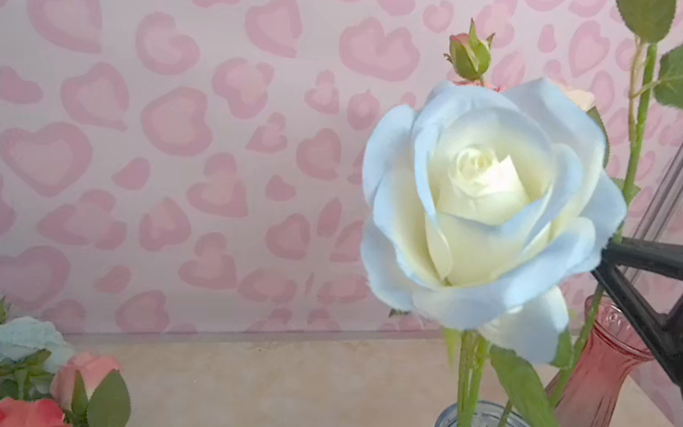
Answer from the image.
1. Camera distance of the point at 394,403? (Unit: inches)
about 28.0in
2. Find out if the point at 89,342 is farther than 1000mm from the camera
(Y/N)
N
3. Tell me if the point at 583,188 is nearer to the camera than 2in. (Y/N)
N
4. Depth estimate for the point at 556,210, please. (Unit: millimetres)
about 141mm
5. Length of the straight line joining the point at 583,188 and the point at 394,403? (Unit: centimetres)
about 61.0cm
